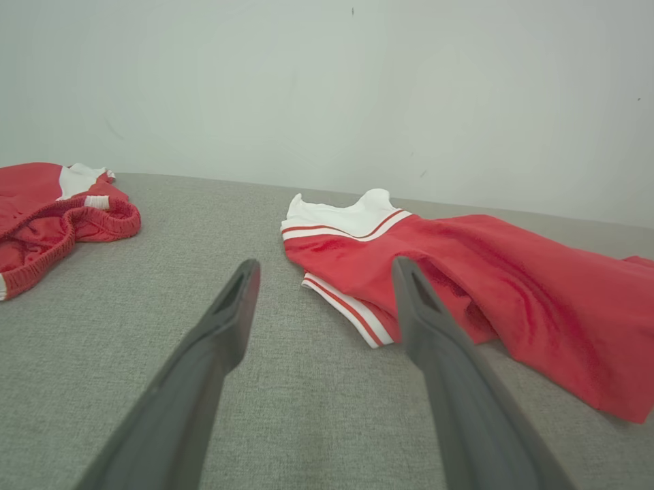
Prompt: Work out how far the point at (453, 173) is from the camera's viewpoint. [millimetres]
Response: 672 millimetres

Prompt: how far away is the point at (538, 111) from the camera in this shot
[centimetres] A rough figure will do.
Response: 62 centimetres

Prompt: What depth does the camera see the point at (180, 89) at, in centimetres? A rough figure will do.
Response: 57 centimetres

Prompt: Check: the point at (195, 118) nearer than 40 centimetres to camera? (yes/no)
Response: No

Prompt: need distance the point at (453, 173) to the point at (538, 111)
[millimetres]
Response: 183 millimetres

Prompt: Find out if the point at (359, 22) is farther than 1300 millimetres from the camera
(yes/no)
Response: No

